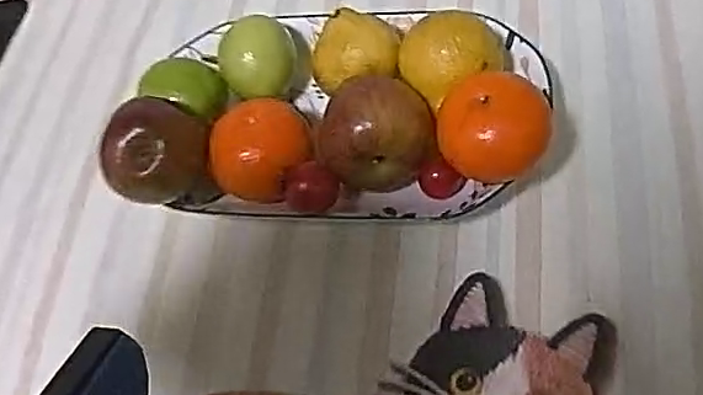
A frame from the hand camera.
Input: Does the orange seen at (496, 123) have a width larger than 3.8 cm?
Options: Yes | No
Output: Yes
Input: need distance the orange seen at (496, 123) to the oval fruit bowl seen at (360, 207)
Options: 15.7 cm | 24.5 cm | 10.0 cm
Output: 10.0 cm
